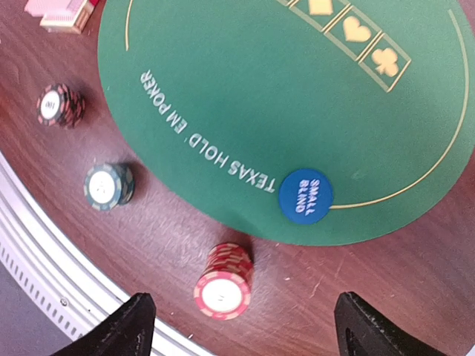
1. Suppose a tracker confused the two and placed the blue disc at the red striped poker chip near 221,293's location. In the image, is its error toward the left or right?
left
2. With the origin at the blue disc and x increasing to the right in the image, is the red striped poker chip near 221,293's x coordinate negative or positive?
negative
